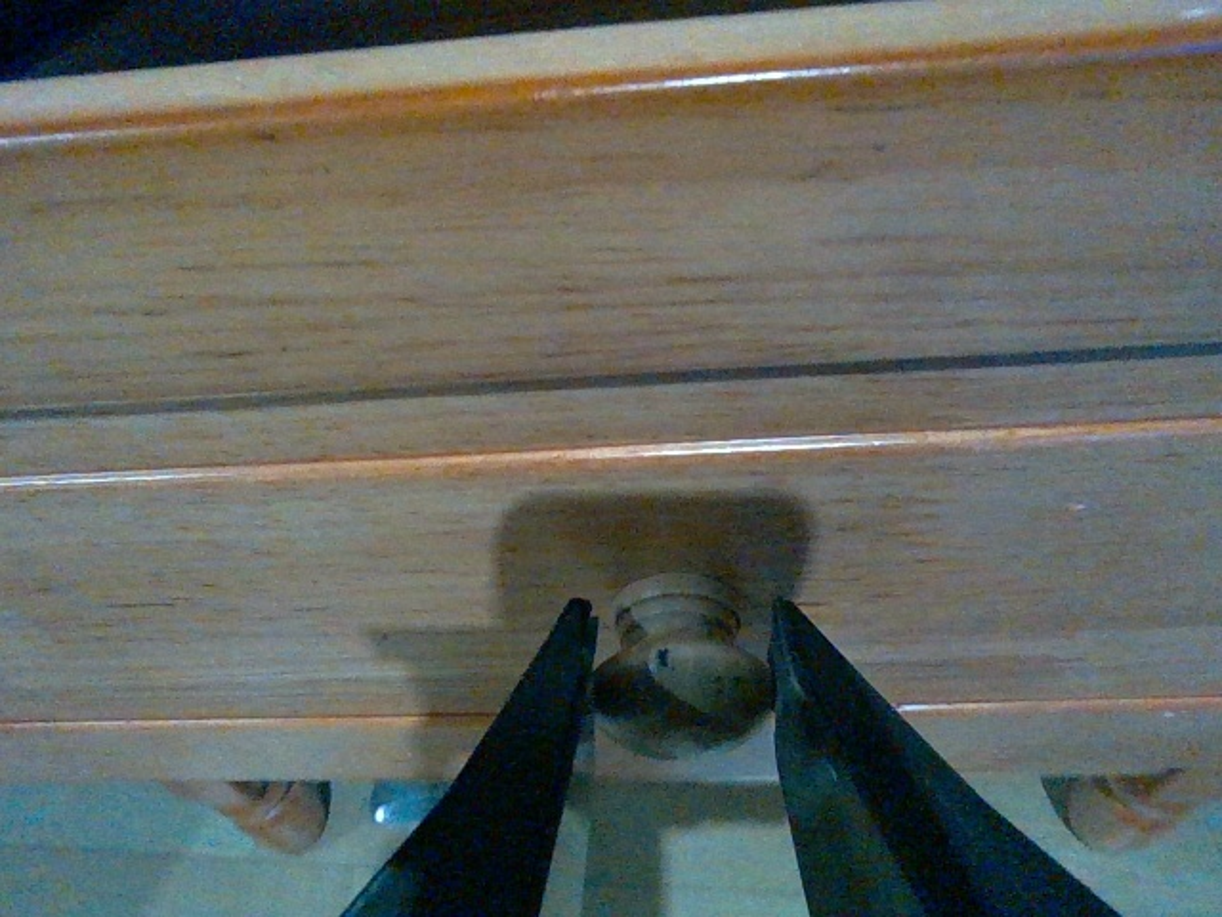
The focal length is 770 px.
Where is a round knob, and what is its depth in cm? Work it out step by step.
Location: (680, 692)
Opposite edges: (653, 576), (697, 751)
Size in pixels = sqrt((697 - 653)^2 + (751 - 576)^2) = 180 px
Real size: about 2.2 cm
Distance = focal length * real size / size in pixels = 770 * 2.2 / 180 = 9.4 cm
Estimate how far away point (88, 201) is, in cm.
6.1
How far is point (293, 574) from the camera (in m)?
0.101
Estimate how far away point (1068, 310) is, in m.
0.067
